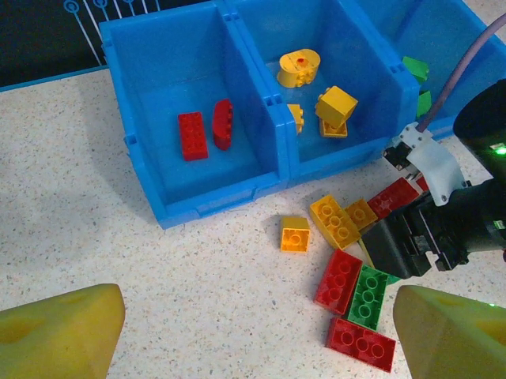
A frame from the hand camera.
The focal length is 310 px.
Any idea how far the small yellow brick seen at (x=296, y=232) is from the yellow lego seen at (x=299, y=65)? 0.250 metres.
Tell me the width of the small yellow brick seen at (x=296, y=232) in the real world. 0.032 metres.
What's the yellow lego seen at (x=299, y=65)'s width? 0.054 metres.
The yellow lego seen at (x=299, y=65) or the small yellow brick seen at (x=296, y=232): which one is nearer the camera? The small yellow brick.
